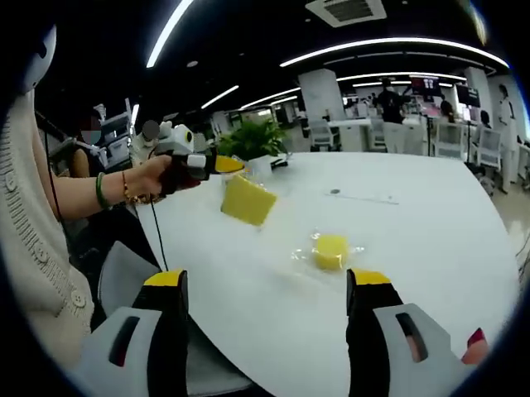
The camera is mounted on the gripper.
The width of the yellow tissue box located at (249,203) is 83 mm.
